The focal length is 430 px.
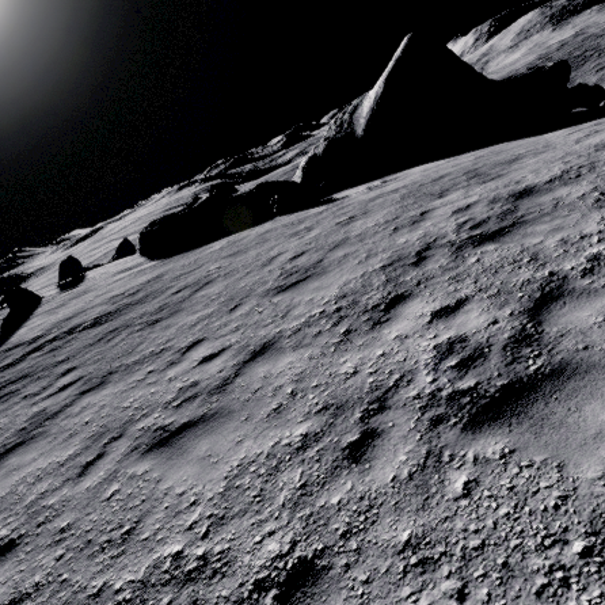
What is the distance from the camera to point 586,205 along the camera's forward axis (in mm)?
6539

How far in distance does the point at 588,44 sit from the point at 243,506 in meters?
71.6

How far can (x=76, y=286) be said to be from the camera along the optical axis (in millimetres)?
22923

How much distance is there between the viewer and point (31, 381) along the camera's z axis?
36.8ft

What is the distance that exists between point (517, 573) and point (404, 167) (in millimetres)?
20096

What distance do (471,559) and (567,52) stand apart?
7179 centimetres

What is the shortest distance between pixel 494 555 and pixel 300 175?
25.6m

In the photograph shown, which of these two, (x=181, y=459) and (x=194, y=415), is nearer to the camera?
(x=181, y=459)

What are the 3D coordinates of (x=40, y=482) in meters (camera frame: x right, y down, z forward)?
(-3.67, 2.51, 6.40)

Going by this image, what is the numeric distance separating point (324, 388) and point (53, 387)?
7.59m

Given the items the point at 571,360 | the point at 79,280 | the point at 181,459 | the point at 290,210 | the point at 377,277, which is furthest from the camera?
the point at 79,280

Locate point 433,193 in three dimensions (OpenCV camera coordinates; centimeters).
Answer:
(350, -292, 1128)

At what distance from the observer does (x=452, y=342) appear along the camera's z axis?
16.1 ft

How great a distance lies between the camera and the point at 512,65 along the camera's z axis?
67.3m

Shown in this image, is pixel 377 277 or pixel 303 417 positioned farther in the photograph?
pixel 377 277

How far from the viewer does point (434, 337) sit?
16.9 feet

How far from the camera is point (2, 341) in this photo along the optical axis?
17657mm

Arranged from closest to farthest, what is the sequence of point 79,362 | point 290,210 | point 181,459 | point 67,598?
point 67,598
point 181,459
point 79,362
point 290,210

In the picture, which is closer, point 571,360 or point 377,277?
point 571,360

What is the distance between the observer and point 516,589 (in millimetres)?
2542

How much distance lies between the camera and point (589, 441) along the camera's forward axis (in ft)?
10.2

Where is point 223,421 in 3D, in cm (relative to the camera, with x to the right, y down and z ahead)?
(-99, 149, 562)

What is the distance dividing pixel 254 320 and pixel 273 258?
374 centimetres
